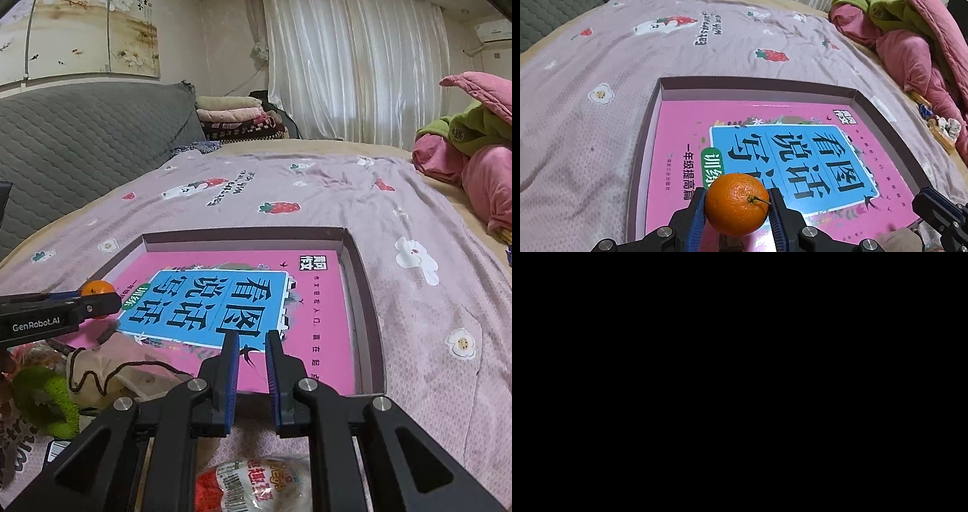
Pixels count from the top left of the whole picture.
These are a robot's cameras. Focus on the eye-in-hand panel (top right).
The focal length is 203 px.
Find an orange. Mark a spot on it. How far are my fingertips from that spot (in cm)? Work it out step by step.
Where the fingertips would meet: pixel (739, 193), depth ≈ 13.1 cm
Orange: pixel (737, 205), depth ≈ 9.9 cm
Ahead = object depth - fingertip depth = 9.9 - 13.1 = -3.2 cm
Right of the fingertips ≈ -0.1 cm
Down from the fingertips ≈ -0.2 cm
Distance = √(ahead² + right² + down²) = √((-3.2)² + (-0.1)² + (-0.2)²) = 3.2 cm
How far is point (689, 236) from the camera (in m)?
0.077
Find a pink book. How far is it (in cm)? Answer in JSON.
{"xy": [808, 145], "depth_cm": 21.3}
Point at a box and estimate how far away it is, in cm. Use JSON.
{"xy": [759, 85], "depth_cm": 25.6}
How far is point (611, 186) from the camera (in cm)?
14.6
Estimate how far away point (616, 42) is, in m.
0.308
